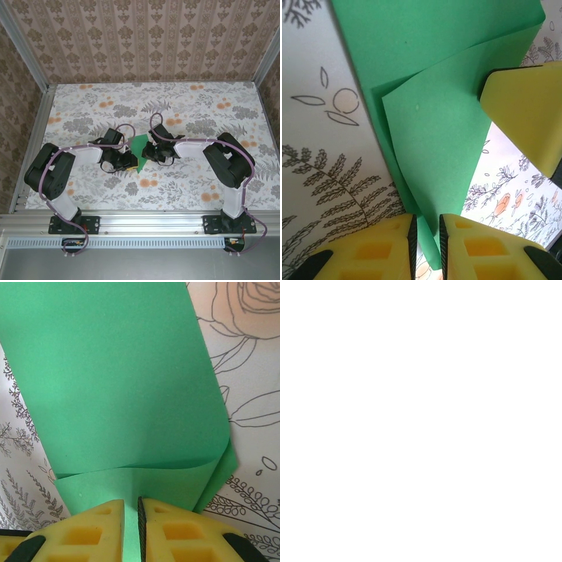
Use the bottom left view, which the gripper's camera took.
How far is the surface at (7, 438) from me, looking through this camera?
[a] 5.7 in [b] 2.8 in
[a] 5.7 in
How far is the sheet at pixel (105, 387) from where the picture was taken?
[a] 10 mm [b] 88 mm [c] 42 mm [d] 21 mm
[b] 88 mm
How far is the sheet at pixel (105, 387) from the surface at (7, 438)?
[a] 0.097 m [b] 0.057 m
[a] 0.097 m
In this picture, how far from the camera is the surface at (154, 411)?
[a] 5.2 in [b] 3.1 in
[b] 3.1 in
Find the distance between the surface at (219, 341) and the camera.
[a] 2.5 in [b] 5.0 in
[a] 2.5 in
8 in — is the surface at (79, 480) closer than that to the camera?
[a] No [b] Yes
[b] Yes
